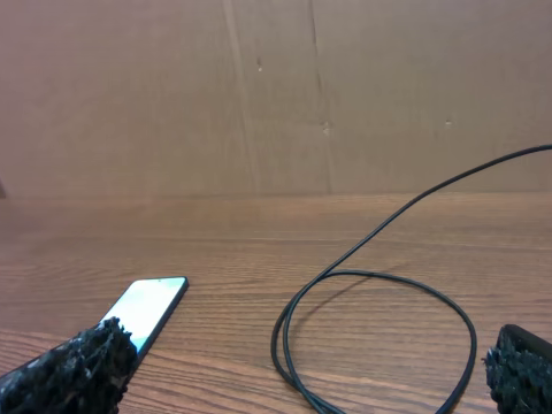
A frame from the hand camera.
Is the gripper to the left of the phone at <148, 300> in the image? No.
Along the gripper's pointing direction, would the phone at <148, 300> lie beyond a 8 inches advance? Yes.
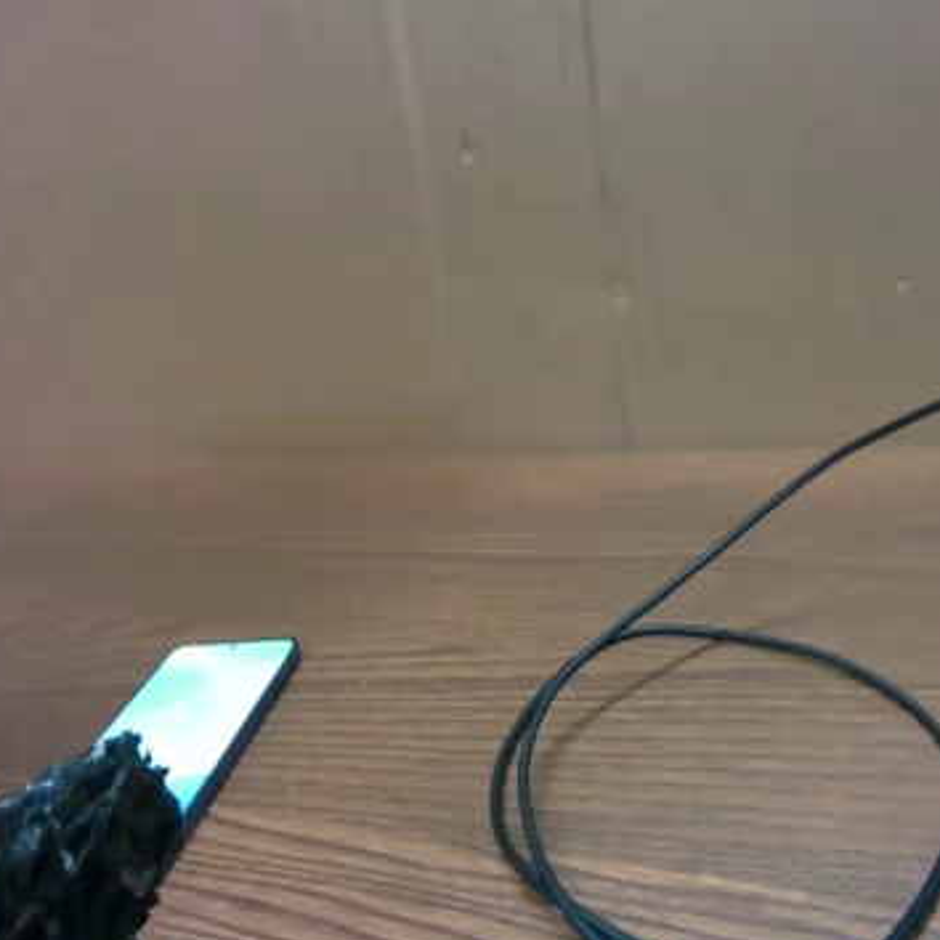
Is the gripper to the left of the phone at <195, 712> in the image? No.
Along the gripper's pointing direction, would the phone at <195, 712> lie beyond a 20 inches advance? No.
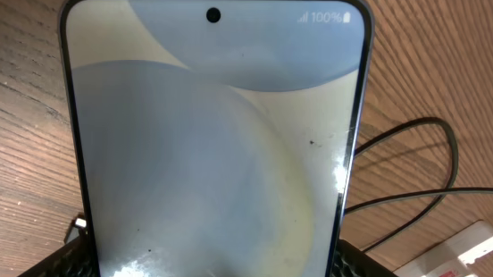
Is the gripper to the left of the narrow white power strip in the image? Yes.
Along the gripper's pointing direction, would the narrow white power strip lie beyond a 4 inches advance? Yes.
